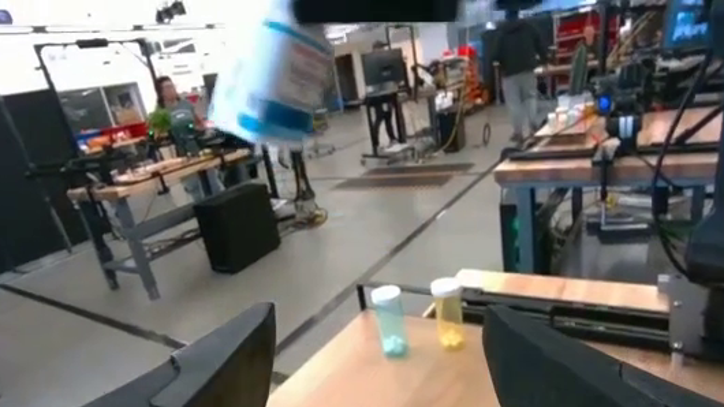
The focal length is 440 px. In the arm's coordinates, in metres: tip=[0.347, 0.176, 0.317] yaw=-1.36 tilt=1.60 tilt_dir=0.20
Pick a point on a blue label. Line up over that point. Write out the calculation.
Blue label: at (272, 75)
Spot straight below the gripper: below the image
Error right in the image ≈ -0.033 m
Error up in the image ≈ 0.119 m
Image right, in the arm's axes = (cos(yaw), sin(yaw)) = (cos(-1.36), sin(-1.36)) = (0.209, -0.978)
Image up, in the arm's axes = (-sin(yaw), cos(yaw)) = (0.978, 0.209)
Move = error right × image right + error up × image up = -0.033 × (0.209, -0.978) + 0.119 × (0.978, 0.209) = (0.109, 0.057) m
Goal = tip + move = (0.347, 0.176) + (0.109, 0.057) = (0.456, 0.233) m
Length of the move = √(0.109² + 0.057²) = 0.123 m
Lined up before moving (within 0.02 m)? 0.123 ≥ 0.02, so no
